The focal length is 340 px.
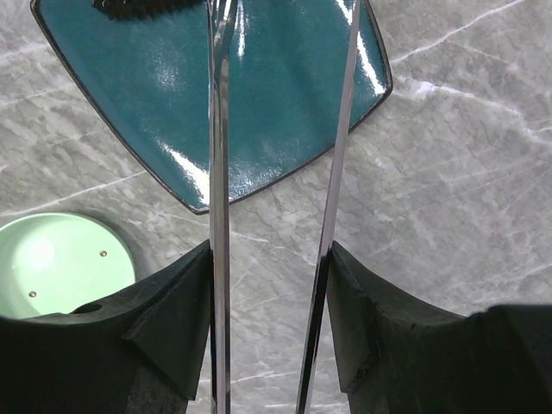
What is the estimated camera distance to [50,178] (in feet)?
0.869

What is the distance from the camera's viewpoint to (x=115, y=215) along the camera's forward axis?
0.277 metres

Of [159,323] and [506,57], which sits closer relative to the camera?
[159,323]

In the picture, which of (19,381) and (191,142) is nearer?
(19,381)

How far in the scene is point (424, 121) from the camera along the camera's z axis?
257 millimetres

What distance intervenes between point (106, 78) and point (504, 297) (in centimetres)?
38.2

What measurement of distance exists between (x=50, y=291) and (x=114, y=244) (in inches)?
2.62

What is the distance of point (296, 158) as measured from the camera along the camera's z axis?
246 mm

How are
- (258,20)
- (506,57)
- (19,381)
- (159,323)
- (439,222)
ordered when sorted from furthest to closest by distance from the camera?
(439,222) → (506,57) → (258,20) → (159,323) → (19,381)

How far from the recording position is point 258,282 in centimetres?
30.4

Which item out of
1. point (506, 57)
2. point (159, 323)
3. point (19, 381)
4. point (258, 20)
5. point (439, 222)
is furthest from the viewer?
point (439, 222)

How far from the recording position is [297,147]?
24.4 centimetres

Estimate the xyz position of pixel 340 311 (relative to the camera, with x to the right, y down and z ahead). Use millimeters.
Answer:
(18, 33, 105)

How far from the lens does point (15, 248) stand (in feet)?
0.859

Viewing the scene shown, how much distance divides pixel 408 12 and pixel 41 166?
29.4 centimetres

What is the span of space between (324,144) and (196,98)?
0.095 metres

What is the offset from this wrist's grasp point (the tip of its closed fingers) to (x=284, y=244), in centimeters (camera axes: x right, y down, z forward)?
(0.7, 1.5, 14.1)

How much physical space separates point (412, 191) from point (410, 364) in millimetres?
243

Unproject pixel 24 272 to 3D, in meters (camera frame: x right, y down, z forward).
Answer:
(-0.209, 0.054, 0.271)

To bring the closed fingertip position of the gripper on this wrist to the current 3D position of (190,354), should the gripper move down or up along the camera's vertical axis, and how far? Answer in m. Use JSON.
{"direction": "down", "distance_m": 0.028}

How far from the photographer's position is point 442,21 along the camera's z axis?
233 mm

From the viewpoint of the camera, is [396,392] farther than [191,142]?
No

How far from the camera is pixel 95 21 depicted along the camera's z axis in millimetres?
213

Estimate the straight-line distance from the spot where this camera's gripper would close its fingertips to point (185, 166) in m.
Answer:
0.126

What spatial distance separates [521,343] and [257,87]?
0.224 meters

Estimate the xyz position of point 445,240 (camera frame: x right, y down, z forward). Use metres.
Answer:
(0.142, 0.031, 0.294)

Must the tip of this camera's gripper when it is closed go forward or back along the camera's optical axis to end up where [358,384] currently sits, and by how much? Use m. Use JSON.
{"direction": "back", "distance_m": 0.069}
